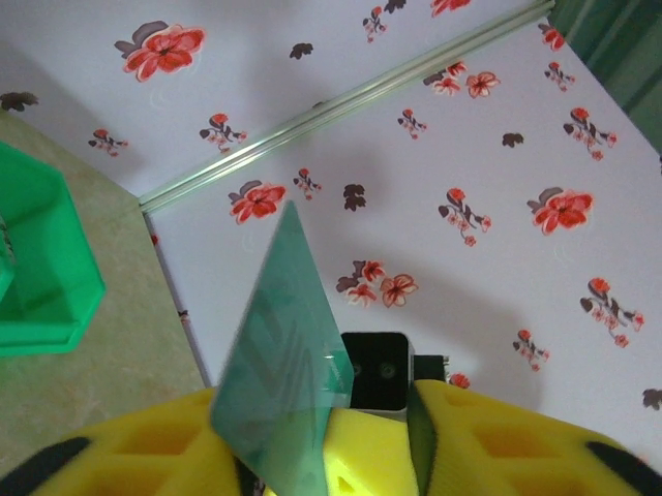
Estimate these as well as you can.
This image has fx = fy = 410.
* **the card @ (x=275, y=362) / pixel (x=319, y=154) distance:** 77.6 centimeters
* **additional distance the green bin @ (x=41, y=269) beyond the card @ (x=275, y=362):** 30.9 centimeters
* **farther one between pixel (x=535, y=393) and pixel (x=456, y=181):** pixel (x=456, y=181)
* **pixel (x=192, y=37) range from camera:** 56.6 centimeters
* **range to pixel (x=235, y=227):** 80.8 centimeters
